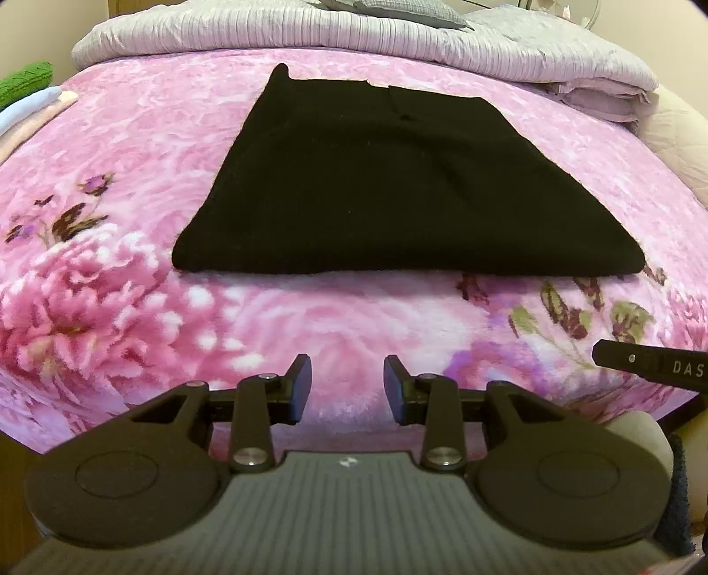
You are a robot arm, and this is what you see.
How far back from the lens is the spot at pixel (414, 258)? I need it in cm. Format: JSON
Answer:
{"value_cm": 22.4}
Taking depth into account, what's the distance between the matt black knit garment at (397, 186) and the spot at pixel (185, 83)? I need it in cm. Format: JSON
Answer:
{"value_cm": 49.5}
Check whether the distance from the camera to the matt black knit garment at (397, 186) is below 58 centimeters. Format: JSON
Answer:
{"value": true}
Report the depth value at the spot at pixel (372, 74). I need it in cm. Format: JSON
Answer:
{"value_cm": 57.4}
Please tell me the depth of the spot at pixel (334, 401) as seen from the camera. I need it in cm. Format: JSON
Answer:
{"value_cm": 17.0}
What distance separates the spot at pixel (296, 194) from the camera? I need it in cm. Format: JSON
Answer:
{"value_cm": 24.9}
